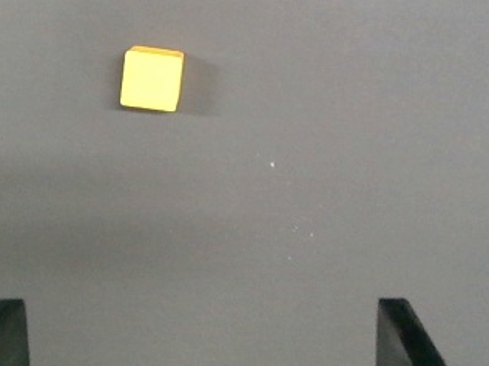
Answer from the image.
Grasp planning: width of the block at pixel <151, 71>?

2.0 inches

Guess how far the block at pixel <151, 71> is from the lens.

21.2 inches

